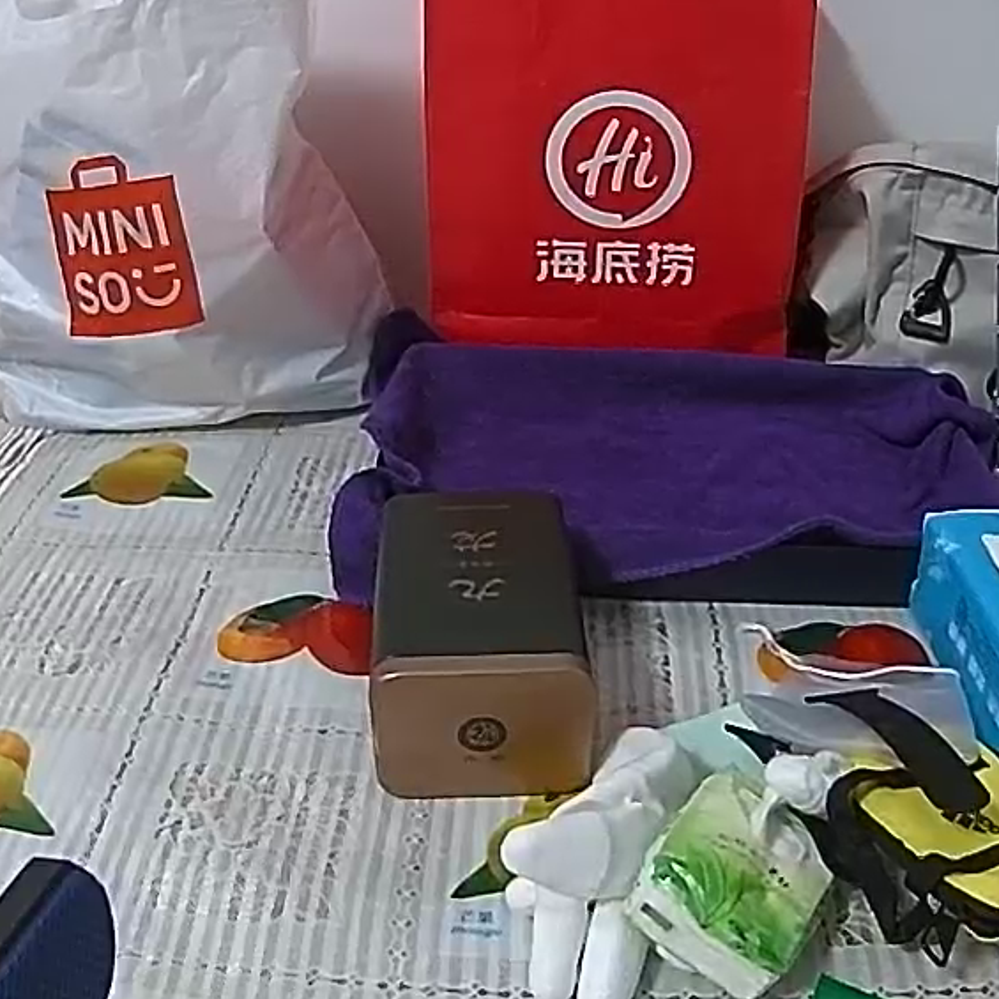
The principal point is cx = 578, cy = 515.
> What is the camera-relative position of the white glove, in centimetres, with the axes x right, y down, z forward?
0.9, 9.8, 33.3
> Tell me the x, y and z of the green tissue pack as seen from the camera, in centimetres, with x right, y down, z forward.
5.1, 10.4, 33.1
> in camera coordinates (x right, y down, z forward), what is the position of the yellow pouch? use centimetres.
13.8, 9.3, 34.0
